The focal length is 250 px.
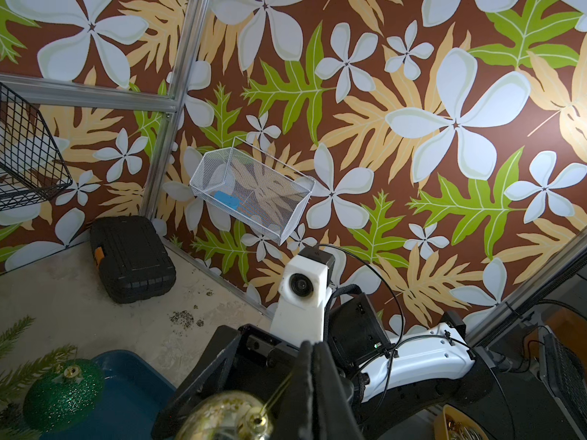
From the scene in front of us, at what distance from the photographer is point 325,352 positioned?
0.086 metres

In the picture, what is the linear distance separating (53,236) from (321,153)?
2.227 feet

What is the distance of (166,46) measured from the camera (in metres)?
0.618

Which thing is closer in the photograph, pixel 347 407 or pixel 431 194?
pixel 347 407

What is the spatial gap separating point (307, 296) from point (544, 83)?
61.9 cm

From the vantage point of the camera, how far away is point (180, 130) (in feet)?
2.494

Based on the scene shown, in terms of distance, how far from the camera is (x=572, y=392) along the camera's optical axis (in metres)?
0.488

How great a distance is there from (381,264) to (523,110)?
0.447 m

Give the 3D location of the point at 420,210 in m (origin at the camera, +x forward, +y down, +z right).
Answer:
(0.594, -0.023, 0.319)

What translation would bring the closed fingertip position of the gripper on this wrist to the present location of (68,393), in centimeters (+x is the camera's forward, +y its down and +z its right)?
(15.5, 10.3, -21.8)

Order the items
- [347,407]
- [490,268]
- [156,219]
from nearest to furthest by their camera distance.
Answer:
[347,407]
[490,268]
[156,219]

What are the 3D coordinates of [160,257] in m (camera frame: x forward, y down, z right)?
(0.694, 0.094, -0.354)

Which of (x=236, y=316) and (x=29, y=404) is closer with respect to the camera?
(x=29, y=404)

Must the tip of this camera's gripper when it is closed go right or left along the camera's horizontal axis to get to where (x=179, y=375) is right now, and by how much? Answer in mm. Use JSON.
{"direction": "left", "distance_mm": 255}

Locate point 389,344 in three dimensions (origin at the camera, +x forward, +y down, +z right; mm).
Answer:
(254, 124, 102)

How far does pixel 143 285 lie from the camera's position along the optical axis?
0.623m

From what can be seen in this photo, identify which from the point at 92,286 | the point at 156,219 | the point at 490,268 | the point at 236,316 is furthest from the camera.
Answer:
the point at 156,219

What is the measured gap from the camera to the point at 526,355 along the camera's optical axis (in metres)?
0.647

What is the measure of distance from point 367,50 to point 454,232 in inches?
17.80

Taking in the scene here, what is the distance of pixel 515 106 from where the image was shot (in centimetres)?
46.8

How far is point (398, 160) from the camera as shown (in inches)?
22.67

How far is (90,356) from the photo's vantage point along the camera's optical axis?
52.2cm

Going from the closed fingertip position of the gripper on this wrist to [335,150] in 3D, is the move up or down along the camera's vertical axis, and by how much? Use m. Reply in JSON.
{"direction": "up", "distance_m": 0.216}

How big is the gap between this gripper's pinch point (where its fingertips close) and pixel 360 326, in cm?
19.2

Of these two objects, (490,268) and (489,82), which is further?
(490,268)

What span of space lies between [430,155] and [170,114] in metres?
0.695

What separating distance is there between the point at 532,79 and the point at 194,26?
76.3 cm
